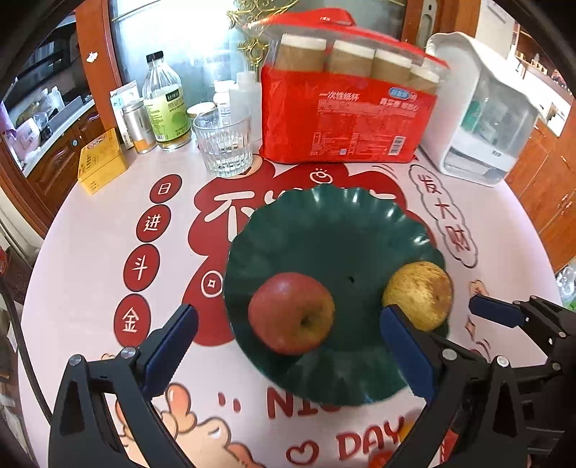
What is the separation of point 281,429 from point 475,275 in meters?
0.32

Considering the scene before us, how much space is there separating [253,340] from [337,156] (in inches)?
11.19

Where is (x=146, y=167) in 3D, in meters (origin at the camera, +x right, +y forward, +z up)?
(-0.257, 0.330, 0.140)

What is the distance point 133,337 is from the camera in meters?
0.18

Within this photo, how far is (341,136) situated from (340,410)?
1.100 feet

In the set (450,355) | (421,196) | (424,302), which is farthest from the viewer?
(421,196)

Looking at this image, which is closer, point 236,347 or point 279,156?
point 236,347

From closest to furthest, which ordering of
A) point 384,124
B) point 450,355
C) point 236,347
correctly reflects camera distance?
point 450,355 < point 236,347 < point 384,124

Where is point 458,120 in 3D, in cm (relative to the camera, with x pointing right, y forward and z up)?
(29.2, 24.5, 21.0)

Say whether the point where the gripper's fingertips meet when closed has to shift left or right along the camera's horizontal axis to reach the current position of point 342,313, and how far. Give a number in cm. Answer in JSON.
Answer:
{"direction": "right", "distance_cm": 5.4}

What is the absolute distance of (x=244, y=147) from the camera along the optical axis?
293 millimetres

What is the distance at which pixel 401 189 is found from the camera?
12.40 inches

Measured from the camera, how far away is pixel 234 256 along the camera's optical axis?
0.691 ft

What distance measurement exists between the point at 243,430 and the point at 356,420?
103 mm

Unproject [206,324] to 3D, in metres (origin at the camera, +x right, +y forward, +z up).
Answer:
(-0.079, 0.197, -0.078)

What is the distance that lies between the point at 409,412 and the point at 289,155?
1.184 ft

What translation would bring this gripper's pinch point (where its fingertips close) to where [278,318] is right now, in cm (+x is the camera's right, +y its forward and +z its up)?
(-0.5, 1.6, -1.6)

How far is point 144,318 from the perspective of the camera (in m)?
0.19

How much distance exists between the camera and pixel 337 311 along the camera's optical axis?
0.665 ft

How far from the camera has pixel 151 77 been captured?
23.8cm

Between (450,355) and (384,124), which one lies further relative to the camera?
(384,124)

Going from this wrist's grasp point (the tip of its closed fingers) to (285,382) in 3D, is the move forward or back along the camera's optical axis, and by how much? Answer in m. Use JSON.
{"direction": "forward", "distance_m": 0.021}

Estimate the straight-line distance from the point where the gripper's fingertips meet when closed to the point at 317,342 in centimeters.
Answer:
5.2

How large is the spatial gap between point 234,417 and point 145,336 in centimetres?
12.1

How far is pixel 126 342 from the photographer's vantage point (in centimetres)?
17.5

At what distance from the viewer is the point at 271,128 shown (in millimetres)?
275

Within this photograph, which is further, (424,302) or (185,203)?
(185,203)
